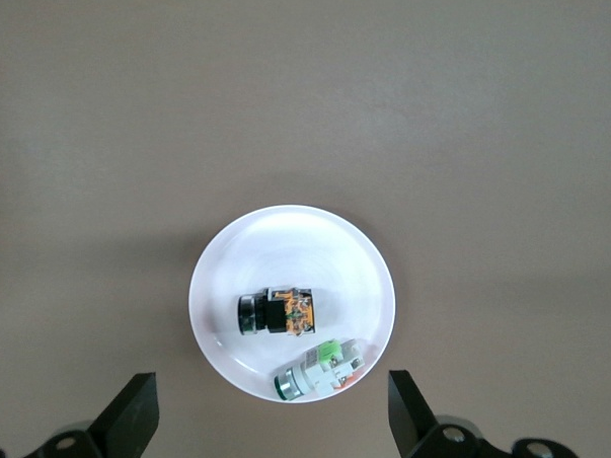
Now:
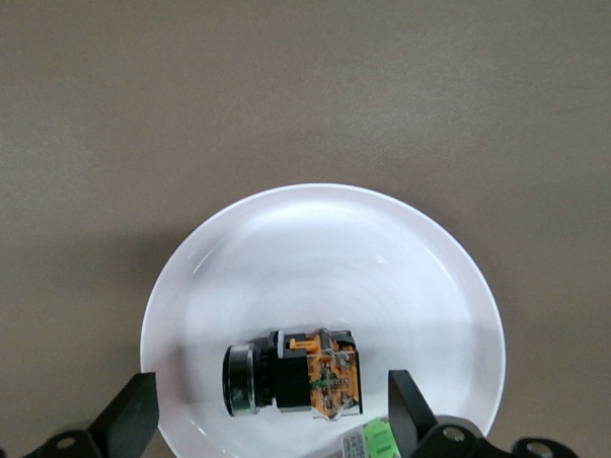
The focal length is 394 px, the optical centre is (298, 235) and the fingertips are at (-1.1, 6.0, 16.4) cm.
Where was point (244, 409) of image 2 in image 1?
[249, 331]
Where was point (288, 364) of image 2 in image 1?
[274, 304]
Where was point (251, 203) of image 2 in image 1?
[253, 215]
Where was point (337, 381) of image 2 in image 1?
[301, 314]
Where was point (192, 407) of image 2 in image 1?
[218, 334]
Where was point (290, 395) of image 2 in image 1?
[275, 323]
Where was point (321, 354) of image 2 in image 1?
[292, 299]
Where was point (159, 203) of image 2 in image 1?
[198, 214]
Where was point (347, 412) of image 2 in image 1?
[306, 332]
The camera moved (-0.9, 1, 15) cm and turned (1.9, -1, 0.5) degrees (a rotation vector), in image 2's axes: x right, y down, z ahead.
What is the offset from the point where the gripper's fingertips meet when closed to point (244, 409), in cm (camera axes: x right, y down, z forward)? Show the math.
Same point in image 1: (249, 331)
Lens distortion: small
Corrected for the turn = (249, 331) rotated by (-1.9, 1, -0.5) degrees = (256, 345)
Disparity in y = 345 - 409 = -64 px
Pixels from centre = 345 - 235 = 110 px
Depth = (focal length * move down - pixels from centre * move ahead) / disparity = (394 * 1 - 110 * 15) / (-64) = (394 - 1650) / (-64) = -1256 / (-64) = 19.6 cm
Right of the camera = (x - centre x) * depth / focal length = (244 - 298) * 19.6 / 394 = -2.7 cm
Down from the camera = (y - centre y) * depth / focal length = (409 - 235) * 19.6 / 394 = 8.7 cm
From the fingertips = (right, down, depth) - fingertips = (-2.7, 8.7, 19.6) - (-1.1, 6.0, 16.4) = (-1.6, 2.7, 3.2) cm
Would the fingertips close on that exact spot? no
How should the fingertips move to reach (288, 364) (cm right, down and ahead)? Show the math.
Same point in image 1: (274, 304)
Lens distortion: small
Corrected for the turn = (274, 304) rotated by (-1.9, 1, -0.5) degrees = (281, 318)
Disparity in y = 318 - 364 = -46 px
Pixels from centre = 318 - 235 = 83 px
Depth = (focal length * move down - pixels from centre * move ahead) / disparity = (394 * 1 - 83 * 15) / (-46) = (394 - 1245) / (-46) = -851 / (-46) = 18.5 cm
Right of the camera = (x - centre x) * depth / focal length = (288 - 298) * 18.5 / 394 = -0.5 cm
Down from the camera = (y - centre y) * depth / focal length = (364 - 235) * 18.5 / 394 = 6.1 cm
From the fingertips = (right, down, depth) - fingertips = (-0.5, 6.1, 18.5) - (-1.1, 6.0, 16.4) = (0.6, 0.1, 2.1) cm
Would the fingertips close on that exact spot? no
